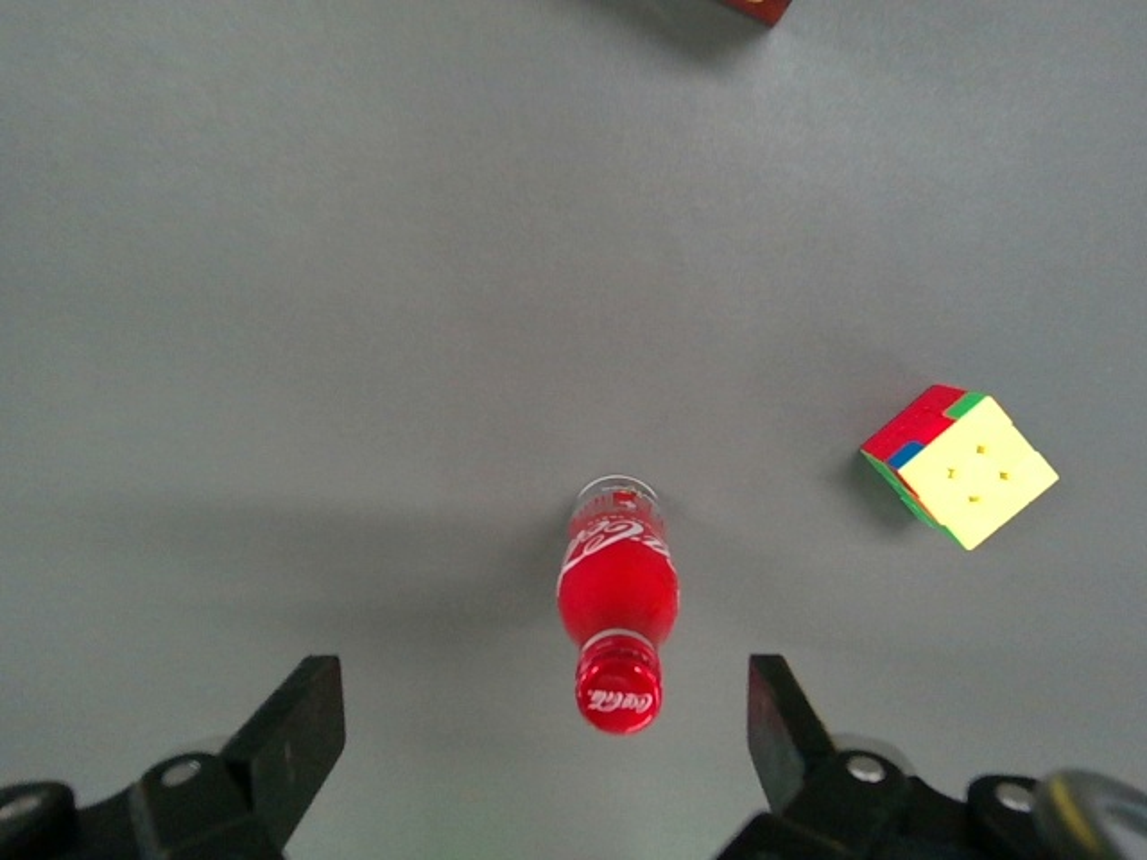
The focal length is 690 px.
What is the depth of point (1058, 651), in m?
0.411
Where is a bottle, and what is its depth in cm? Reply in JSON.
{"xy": [619, 577], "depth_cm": 26.7}
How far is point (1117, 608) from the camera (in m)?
0.406
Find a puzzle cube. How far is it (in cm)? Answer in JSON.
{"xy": [961, 466], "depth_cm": 33.8}
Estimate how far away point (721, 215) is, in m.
0.370
